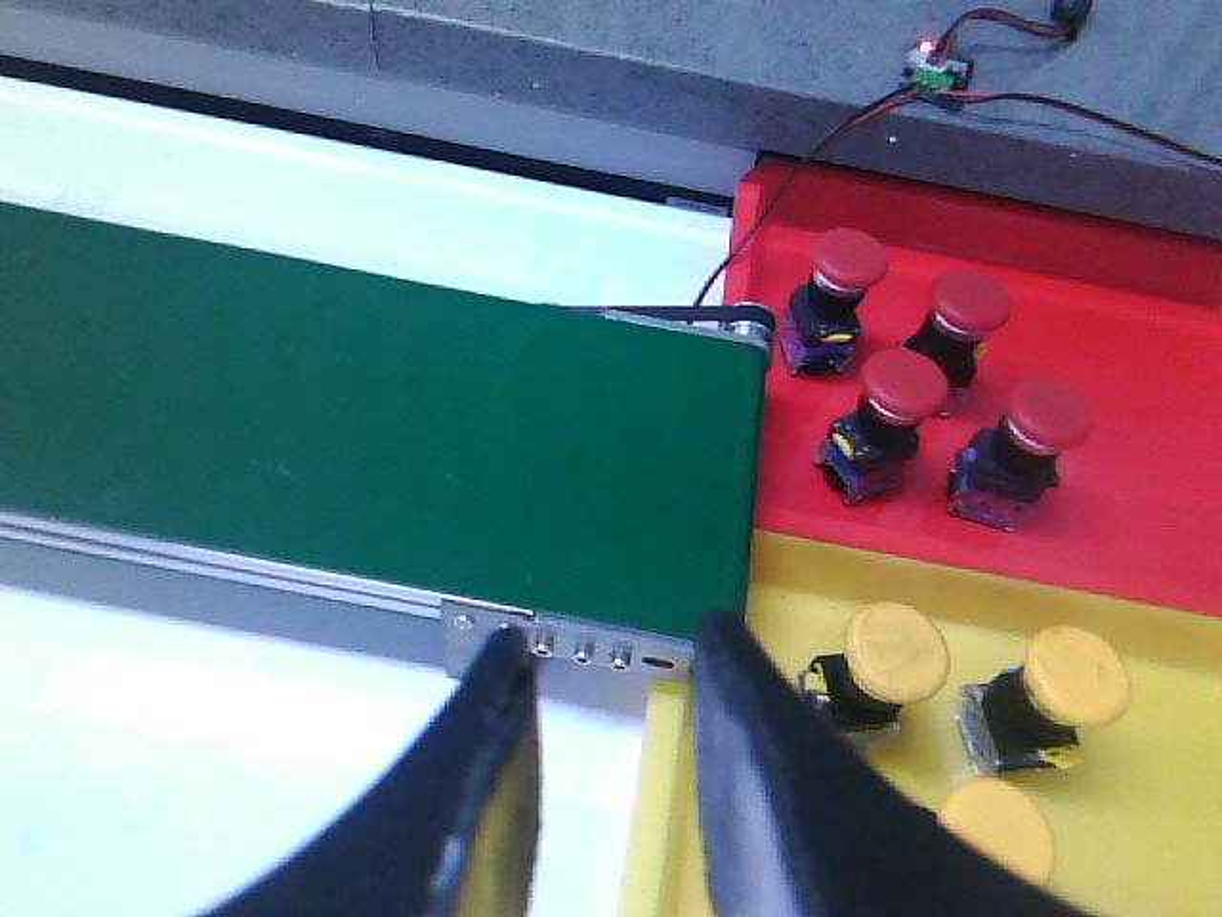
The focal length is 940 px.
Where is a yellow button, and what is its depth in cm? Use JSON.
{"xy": [990, 812], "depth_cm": 30.8}
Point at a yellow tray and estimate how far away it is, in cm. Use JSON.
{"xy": [1135, 812], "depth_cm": 38.8}
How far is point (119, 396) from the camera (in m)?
0.374
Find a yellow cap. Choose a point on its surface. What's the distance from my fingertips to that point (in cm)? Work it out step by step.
Where the fingertips would meet: at (628, 694), depth ≈ 11.7 cm
Yellow cap: at (898, 658), depth ≈ 33.7 cm
Forward = object depth - fingertip depth = 33.7 - 11.7 = 22.0 cm
Right of the fingertips ≈ 10.2 cm
Down from the fingertips ≈ 4.7 cm
Total distance = √(forward² + right² + down²) = √(22.0² + 10.2² + 4.7²) = 24.7 cm
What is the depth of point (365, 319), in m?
0.408
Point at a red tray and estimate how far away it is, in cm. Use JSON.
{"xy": [1114, 297], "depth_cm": 56.5}
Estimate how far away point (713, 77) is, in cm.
49.9
